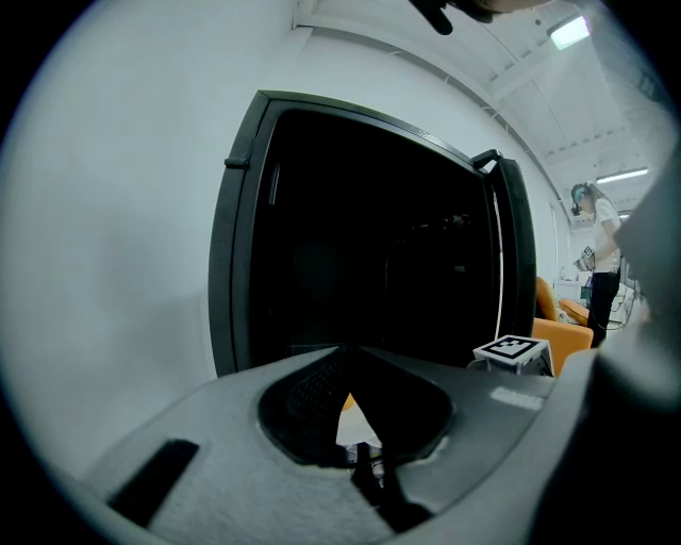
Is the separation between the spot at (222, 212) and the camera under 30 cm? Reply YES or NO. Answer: YES.
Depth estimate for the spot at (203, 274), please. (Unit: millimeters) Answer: Approx. 400 mm.
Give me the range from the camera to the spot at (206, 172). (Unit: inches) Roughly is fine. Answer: Approx. 14 in.
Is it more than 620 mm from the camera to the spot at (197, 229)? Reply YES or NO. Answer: NO.
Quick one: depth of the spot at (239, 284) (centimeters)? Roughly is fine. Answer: Approx. 11 cm.
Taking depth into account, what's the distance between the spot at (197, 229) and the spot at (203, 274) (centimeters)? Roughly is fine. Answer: Approx. 14 cm.
